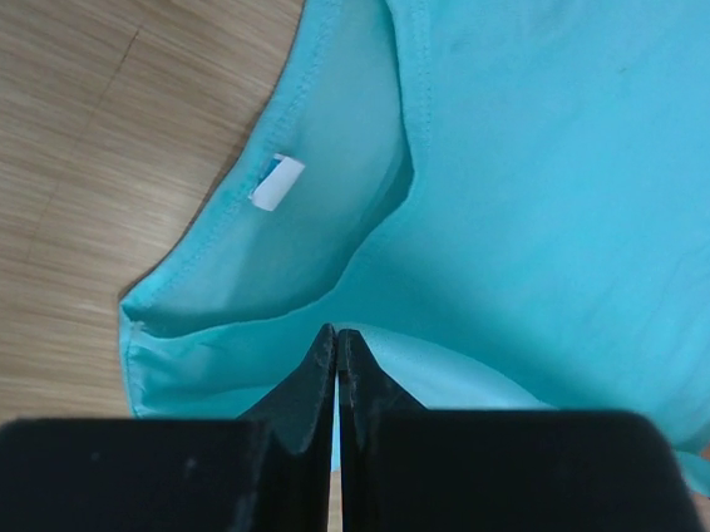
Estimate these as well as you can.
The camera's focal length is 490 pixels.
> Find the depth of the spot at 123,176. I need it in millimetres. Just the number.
191
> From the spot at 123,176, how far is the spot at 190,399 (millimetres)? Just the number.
121
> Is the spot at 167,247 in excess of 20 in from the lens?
no
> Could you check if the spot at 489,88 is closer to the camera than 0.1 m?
no
